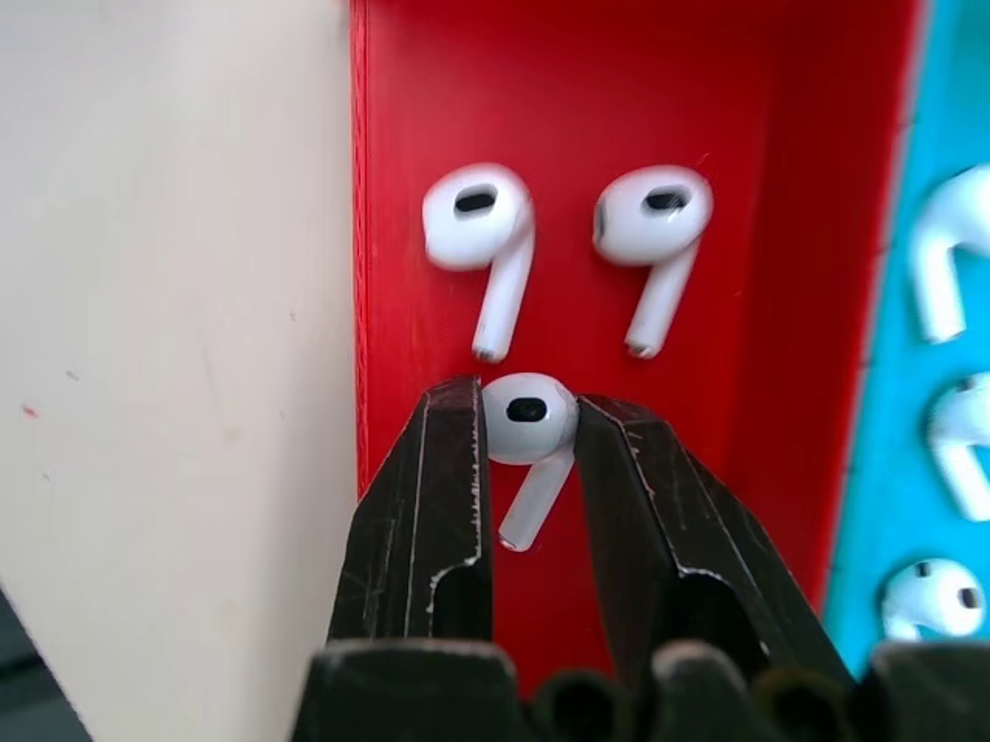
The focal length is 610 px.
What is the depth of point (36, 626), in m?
0.11
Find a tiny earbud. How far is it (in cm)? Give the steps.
Pixel: (480, 224)
Edges: (473, 166), (492, 362)
Size in the image = √((492 - 473)² + (362 - 166)²) = 197 px
Physical size ≈ 3.0 cm
Distance from the camera = focal length × physical size / size in the image = 610 × 3.0 / 197 = 9.3 cm
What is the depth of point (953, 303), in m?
0.11
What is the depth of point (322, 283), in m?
0.10
